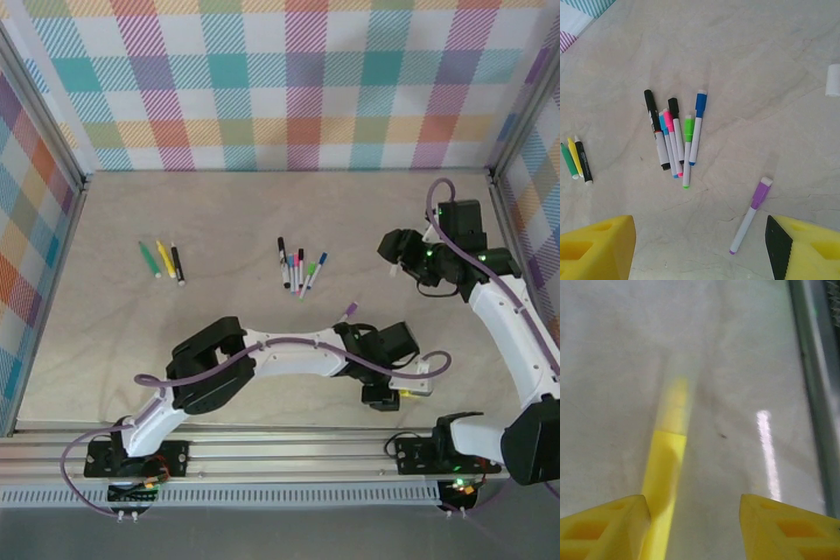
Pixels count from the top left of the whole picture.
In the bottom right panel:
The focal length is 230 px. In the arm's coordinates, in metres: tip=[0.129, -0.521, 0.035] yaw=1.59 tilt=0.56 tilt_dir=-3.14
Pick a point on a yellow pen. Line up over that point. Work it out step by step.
Yellow pen: pixel (663, 473)
Spot straight below the gripper: (691, 499)
Offset right in the picture: about -0.013 m
Offset up in the picture: about 0.013 m
Picture right, in the arm's axes = (cos(yaw), sin(yaw)) = (cos(1.59), sin(1.59)) = (-0.019, 1.000)
Picture up, in the arm's axes = (-sin(yaw), cos(yaw)) = (-1.000, -0.019)
Move = offset right * picture right + offset up * picture up = -0.013 * (-0.019, 1.000) + 0.013 * (-1.000, -0.019) = (-0.013, -0.013) m
New position = tip + move = (0.129, -0.521) + (-0.013, -0.013) = (0.116, -0.534) m
Distance to move = sqrt((-0.013)^2 + (-0.013)^2) = 0.018 m
Lined up already (within 0.02 m)? 0.018 < 0.02, so yes
